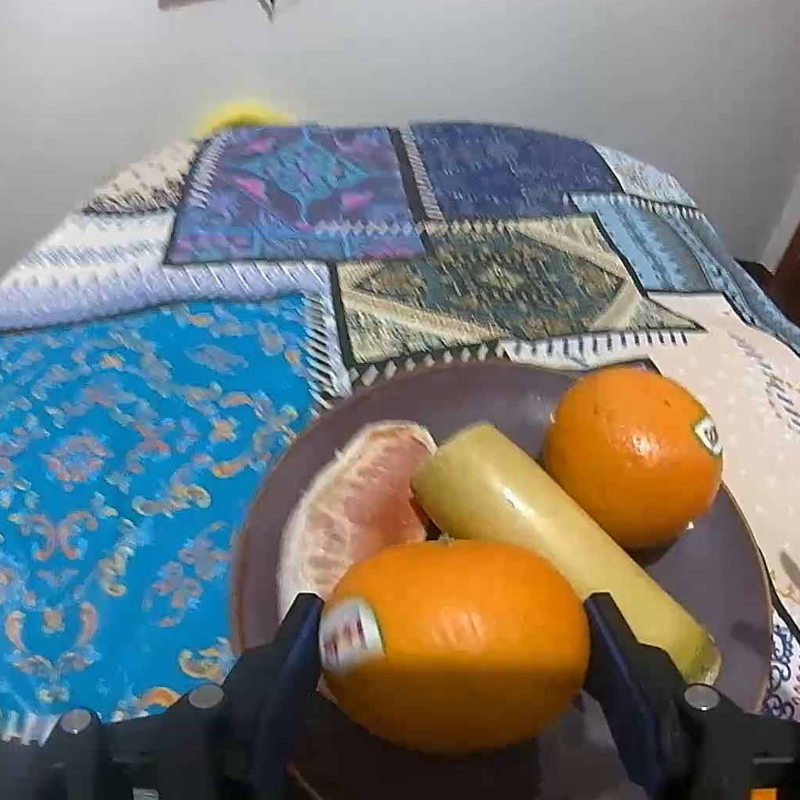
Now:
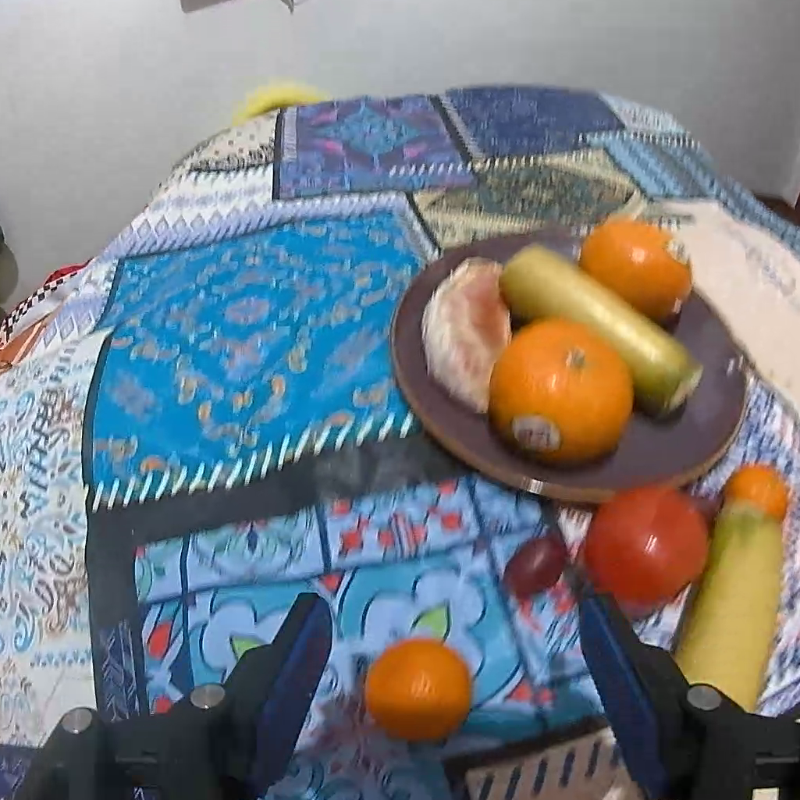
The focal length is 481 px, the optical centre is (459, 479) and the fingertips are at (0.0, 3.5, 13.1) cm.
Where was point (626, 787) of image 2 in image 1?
out of view
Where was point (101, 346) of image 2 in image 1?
out of view
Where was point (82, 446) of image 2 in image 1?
out of view
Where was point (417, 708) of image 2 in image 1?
out of view
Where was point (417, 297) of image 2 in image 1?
[285, 487]
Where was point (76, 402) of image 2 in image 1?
out of view
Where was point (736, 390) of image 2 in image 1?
[755, 649]
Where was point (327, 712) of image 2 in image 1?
out of view
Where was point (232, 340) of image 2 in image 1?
[46, 518]
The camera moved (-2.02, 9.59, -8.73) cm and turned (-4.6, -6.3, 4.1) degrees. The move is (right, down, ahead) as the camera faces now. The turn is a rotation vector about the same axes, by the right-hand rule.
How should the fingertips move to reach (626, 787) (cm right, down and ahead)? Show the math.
Same point in image 1: out of view, so can't triangulate
Depth by eye ≈ 13.9 cm
Right of the camera ≈ 6.0 cm
Down from the camera ≈ 11.1 cm
From the fingertips = (right, down, depth) - fingertips = (6.0, 11.1, 13.9) - (0.0, 3.5, 13.1) = (6.0, 7.6, 0.8) cm
Between the fingers? no
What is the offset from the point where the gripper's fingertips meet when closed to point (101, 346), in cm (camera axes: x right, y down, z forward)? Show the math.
Same point in image 1: out of view, so can't triangulate
Depth by eye ≈ 22.7 cm
Right of the camera ≈ -22.0 cm
Down from the camera ≈ -8.1 cm
From the fingertips = (right, down, depth) - fingertips = (-22.0, -8.1, 22.7) - (0.0, 3.5, 13.1) = (-22.0, -11.6, 9.6) cm
Between the fingers? no
